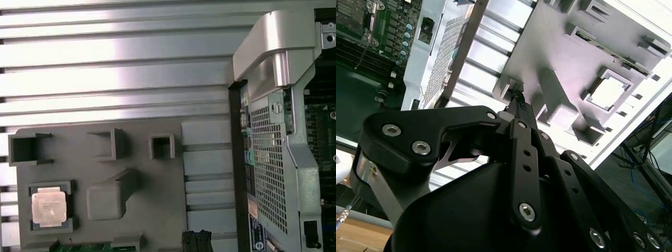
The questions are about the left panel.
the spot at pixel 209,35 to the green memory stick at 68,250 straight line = 33 centimeters
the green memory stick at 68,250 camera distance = 35 centimeters
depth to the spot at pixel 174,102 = 37 centimeters
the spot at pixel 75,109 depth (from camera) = 38 centimeters
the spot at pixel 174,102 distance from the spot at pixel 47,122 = 17 centimeters
